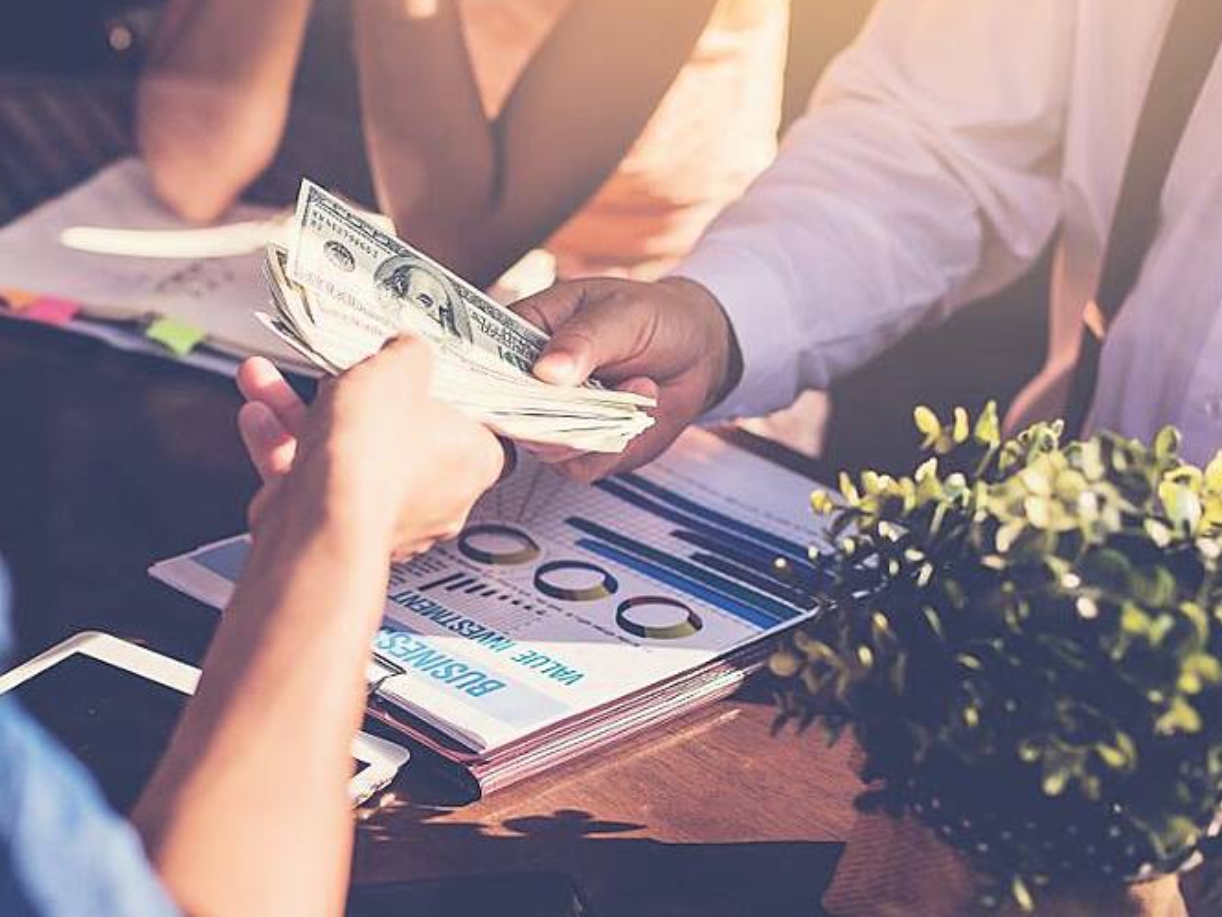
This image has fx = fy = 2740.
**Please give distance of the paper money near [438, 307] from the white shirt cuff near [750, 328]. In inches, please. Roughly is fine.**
10

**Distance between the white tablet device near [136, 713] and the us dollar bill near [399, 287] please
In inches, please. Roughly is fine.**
8

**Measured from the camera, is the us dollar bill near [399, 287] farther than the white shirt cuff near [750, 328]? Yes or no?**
No

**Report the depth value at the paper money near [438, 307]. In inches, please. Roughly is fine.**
43

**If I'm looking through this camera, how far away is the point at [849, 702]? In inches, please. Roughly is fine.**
35

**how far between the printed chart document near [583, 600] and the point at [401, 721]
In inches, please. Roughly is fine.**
4

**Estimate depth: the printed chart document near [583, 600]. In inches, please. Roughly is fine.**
43

